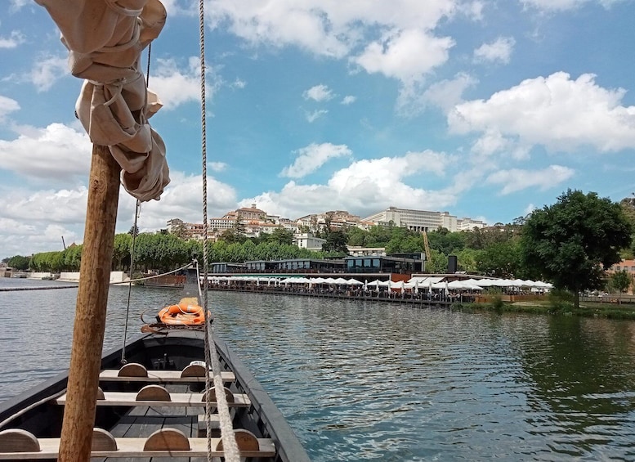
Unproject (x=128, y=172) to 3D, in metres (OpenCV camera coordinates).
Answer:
(-1.01, -0.31, 2.42)

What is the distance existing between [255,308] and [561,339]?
75.6 ft

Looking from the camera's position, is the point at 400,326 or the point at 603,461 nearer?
the point at 603,461

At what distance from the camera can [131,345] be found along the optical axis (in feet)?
26.7

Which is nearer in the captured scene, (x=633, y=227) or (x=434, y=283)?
(x=633, y=227)

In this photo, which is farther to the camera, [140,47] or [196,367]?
[196,367]

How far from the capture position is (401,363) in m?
14.6

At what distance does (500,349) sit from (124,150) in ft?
60.5

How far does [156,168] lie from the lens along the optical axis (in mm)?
2566

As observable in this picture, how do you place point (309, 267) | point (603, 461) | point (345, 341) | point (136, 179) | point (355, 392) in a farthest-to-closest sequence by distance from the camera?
point (309, 267), point (345, 341), point (355, 392), point (603, 461), point (136, 179)

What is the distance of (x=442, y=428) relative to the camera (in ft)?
28.6

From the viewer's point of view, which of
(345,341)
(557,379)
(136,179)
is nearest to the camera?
(136,179)

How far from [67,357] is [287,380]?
26.5 feet

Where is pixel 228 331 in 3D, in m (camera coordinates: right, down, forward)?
(-4.26, 4.80, 21.62)

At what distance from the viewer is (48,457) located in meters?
3.30

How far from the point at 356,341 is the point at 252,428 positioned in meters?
15.2

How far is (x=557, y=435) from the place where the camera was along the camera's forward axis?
27.8 ft

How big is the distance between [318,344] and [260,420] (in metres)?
14.0

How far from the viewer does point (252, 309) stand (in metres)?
36.1

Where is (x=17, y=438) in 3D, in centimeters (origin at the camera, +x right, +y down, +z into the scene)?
(-219, 151, 330)

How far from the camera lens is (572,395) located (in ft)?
37.1

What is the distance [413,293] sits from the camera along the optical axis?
160 ft

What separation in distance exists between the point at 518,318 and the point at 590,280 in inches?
333
